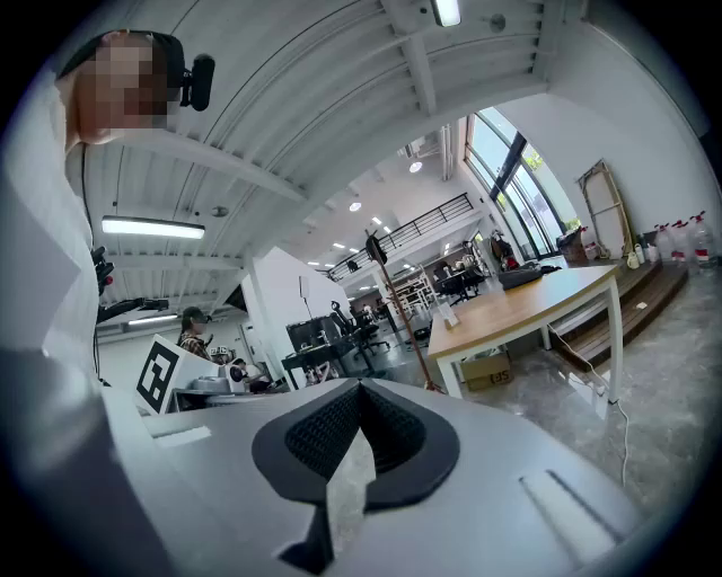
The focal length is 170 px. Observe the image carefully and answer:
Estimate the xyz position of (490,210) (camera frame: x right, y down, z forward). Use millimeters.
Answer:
(4469, -2894, 4779)

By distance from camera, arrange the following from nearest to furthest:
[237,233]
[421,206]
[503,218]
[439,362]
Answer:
[439,362], [237,233], [503,218], [421,206]

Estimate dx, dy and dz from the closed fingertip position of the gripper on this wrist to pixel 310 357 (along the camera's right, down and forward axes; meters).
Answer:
(-0.569, 0.679, 1.708)

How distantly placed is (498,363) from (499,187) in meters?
5.62

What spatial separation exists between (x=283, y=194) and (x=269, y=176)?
30.2 cm

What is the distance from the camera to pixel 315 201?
83.72 inches

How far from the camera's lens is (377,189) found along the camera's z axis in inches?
253.92

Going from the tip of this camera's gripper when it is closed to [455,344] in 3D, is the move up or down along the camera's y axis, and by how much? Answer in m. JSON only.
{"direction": "down", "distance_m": 0.167}

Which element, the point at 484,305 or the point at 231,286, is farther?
the point at 231,286

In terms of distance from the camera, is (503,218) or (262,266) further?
(503,218)

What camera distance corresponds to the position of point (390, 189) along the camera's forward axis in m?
6.44

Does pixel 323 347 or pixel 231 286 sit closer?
pixel 323 347

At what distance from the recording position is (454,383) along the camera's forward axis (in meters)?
0.66

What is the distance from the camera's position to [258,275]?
2.74 metres

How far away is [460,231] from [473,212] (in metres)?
1.01

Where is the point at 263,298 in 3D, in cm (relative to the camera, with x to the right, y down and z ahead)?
(-165.0, 8.5, 263.1)

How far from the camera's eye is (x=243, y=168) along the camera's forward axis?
49.24 inches

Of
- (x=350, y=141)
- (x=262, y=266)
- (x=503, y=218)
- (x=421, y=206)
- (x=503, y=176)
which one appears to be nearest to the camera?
(x=350, y=141)

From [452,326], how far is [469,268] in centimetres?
179.6

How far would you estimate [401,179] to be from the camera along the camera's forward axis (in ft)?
20.48

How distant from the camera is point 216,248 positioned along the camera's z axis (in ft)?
7.61

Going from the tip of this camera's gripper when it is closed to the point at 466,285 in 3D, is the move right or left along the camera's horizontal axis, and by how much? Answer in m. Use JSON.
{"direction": "right", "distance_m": 2.047}

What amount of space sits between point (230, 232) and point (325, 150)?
6.127 feet

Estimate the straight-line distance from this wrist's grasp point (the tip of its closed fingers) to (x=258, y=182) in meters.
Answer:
2.18

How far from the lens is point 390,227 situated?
24.054ft

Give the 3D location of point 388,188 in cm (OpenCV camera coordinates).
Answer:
(111.6, -435.7, 642.4)

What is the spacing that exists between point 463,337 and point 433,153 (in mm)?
7202
